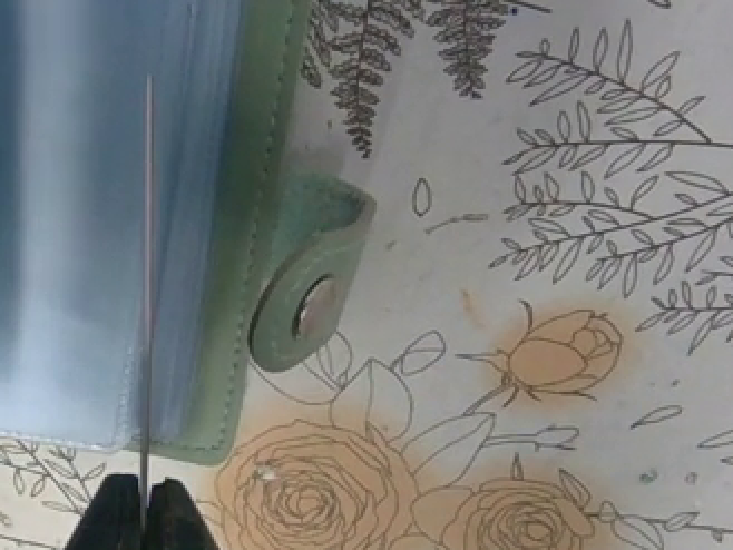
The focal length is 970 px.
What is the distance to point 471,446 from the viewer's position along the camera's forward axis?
191 mm

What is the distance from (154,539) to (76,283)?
0.062 m

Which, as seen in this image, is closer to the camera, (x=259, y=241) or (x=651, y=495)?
(x=259, y=241)

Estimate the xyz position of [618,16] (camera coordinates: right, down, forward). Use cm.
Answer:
(3.7, -3.9, 16.3)

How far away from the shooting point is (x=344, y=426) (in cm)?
18.9

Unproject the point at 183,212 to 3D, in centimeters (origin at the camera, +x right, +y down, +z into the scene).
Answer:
(-2.9, -1.0, 15.2)

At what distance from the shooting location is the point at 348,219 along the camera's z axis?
0.167 m

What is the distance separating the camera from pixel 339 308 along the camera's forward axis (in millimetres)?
168

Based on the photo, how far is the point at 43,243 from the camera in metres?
0.153

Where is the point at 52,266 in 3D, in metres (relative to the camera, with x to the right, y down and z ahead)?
(-0.052, -0.002, 0.154)

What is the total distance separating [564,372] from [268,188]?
0.066 m

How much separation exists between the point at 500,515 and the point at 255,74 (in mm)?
102

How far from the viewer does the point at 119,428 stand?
173 millimetres

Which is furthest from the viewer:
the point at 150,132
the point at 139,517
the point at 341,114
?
the point at 341,114

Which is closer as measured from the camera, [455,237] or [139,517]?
[139,517]

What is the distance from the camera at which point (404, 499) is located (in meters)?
0.195

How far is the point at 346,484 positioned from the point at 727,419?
7.0 cm

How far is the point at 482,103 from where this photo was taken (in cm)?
16.7

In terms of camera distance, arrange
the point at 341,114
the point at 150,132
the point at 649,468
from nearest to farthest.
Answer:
the point at 150,132 < the point at 341,114 < the point at 649,468

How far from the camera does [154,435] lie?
0.568 ft

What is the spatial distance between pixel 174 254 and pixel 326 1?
4.7 cm

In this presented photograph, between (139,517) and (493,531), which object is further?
(493,531)
